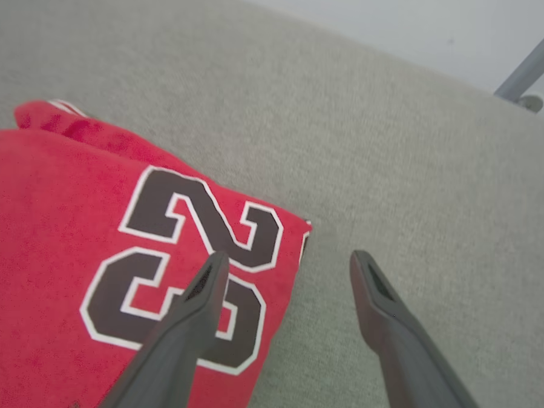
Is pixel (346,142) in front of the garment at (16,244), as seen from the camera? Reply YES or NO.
NO

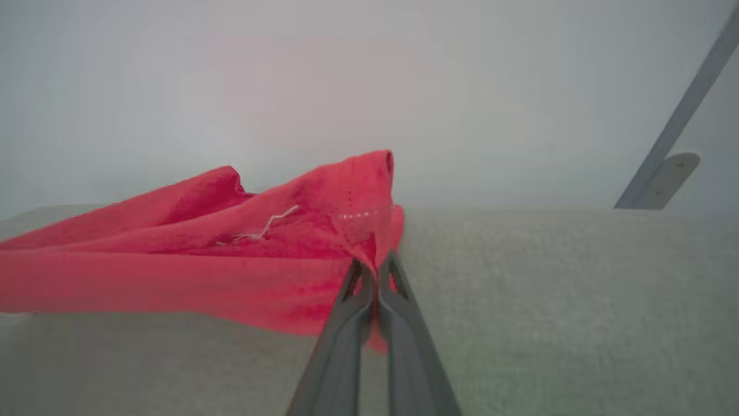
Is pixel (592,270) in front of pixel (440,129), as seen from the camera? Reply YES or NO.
YES

